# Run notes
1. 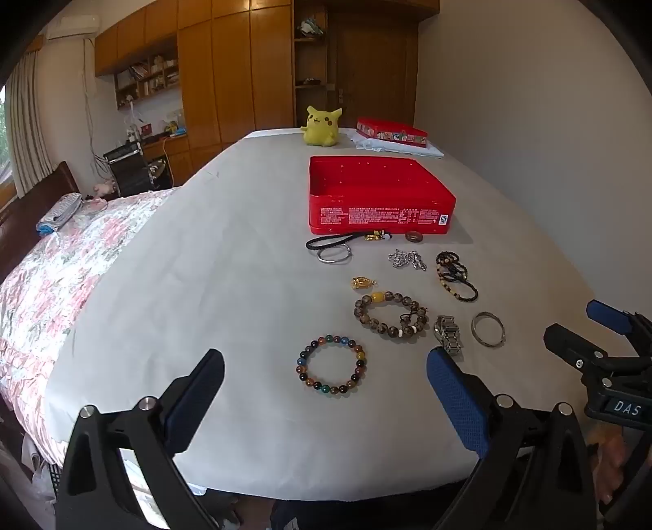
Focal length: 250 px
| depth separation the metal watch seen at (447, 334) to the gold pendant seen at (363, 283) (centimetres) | 7 |
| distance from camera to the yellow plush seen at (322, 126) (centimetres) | 77 |
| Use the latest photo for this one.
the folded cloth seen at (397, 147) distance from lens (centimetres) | 81 |
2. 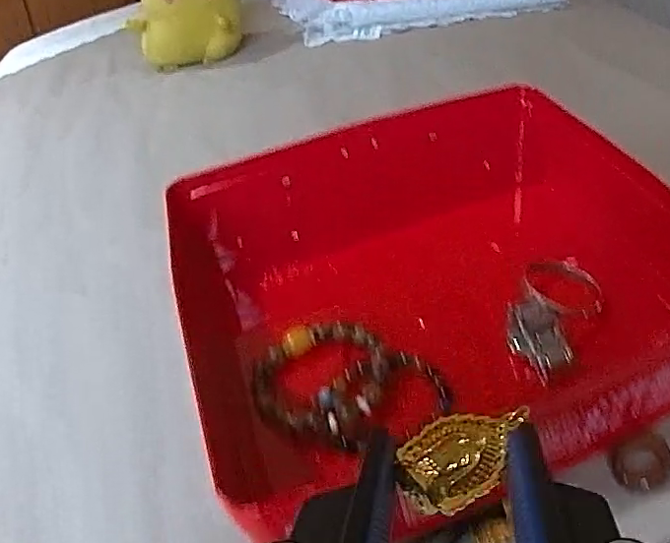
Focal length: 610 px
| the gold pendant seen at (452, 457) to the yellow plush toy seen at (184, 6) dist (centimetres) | 63 |
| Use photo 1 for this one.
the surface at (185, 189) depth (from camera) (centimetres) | 58 |
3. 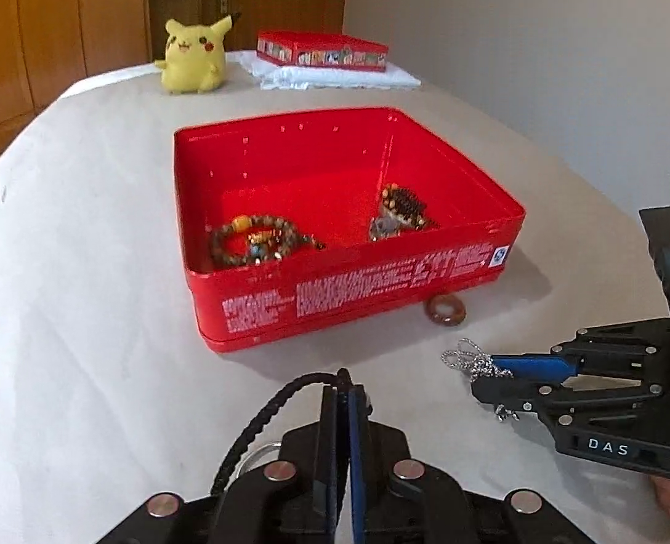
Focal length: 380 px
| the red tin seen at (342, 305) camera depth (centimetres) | 24 |
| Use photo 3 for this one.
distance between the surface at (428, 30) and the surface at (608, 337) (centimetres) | 183 |
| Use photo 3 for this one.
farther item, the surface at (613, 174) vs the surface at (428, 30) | surface at (428, 30) |
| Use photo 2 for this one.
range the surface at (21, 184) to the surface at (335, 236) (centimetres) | 35 |
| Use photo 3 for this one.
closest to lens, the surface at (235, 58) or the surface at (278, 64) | surface at (278, 64) |
